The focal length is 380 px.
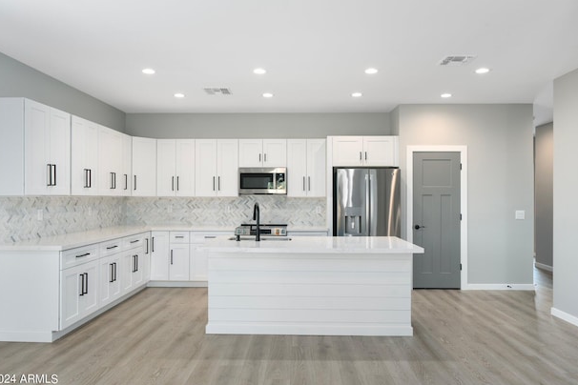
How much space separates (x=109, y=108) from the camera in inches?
230

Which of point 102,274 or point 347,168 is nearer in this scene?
point 102,274

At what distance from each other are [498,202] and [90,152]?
5.62 metres

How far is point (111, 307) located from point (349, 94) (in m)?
4.06

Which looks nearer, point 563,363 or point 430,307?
point 563,363

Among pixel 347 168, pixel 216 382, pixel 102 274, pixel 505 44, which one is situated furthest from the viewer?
pixel 347 168

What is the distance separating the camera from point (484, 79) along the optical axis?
14.7 ft

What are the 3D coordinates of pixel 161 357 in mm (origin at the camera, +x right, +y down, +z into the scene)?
(-1081, 1406, 3260)

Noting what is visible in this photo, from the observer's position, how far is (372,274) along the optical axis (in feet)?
12.3

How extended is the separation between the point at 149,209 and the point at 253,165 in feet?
6.24

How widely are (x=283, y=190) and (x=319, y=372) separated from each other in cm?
331

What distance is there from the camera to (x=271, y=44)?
3441 mm

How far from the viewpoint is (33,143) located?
367 centimetres

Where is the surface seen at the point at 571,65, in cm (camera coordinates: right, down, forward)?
(297, -134, 398)

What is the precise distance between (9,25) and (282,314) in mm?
3422

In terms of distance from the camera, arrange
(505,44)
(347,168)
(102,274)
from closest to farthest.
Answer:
1. (505,44)
2. (102,274)
3. (347,168)

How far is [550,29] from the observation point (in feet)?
10.2

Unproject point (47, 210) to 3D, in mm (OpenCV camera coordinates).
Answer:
(-2753, 201, 4397)

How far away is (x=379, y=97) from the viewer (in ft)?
17.3

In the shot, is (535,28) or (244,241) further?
(244,241)

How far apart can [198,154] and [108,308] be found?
2.56 metres

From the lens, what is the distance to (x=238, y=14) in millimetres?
2892

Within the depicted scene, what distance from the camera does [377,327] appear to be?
12.3 feet
